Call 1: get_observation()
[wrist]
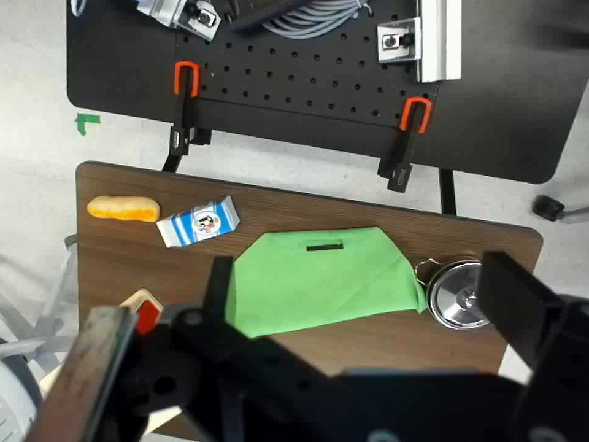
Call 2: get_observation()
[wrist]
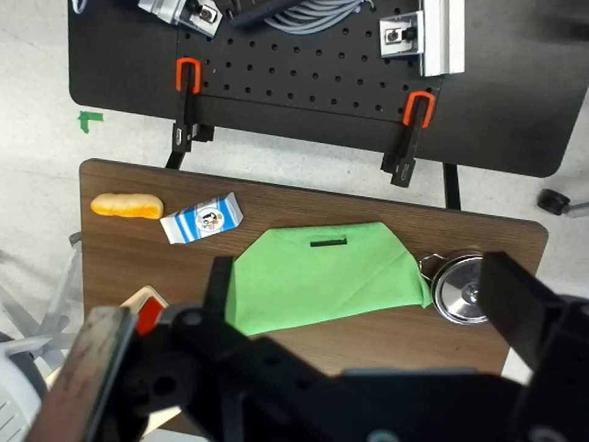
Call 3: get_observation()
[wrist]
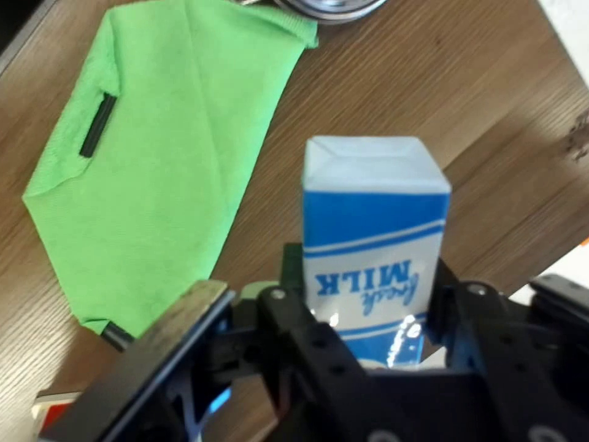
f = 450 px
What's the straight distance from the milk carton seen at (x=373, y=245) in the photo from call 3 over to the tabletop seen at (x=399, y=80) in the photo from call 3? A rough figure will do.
roughly 24 cm
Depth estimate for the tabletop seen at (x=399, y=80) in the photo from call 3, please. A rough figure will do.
roughly 33 cm
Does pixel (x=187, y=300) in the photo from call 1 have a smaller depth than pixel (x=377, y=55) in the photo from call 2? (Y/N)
N
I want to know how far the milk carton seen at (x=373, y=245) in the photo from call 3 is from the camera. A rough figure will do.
roughly 13 cm
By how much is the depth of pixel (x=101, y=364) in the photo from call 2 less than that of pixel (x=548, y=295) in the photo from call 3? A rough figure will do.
3 cm
